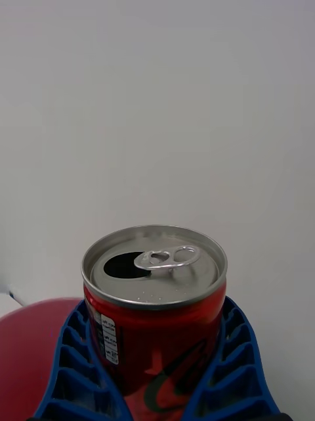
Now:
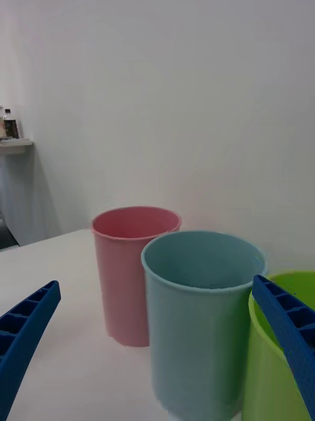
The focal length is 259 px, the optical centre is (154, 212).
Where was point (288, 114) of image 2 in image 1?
[296, 157]
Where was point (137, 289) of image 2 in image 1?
out of view
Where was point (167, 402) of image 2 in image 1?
out of view
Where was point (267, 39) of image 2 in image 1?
[252, 29]
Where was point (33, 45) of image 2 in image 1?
out of view
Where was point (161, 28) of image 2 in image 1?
[74, 14]
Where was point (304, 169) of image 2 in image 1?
out of view
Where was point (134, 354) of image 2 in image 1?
out of view
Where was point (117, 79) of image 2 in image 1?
[18, 91]
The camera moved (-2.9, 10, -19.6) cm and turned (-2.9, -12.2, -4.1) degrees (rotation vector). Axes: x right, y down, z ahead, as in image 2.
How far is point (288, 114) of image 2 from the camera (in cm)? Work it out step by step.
Match in image 1: (296, 157)
Lens distortion: small
With the camera's turn undone = (296, 157) rotated by (2.9, 12.2, 4.1) degrees = (386, 147)
Shift in x = 386 - 288 = 98 px
Pixels from centre = 386 - 154 = 232 px
Depth = (focal length * move right - pixels from centre * move ahead) / shift = (259 * (-2.9) - 232 * (-19.6)) / 98 = (-751.1 - (-4547.2)) / 98 = 3796.1 / 98 = 38.7 cm
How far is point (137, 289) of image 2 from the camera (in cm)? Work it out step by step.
Match in image 1: out of view, so can't triangulate
Depth: about 42.3 cm
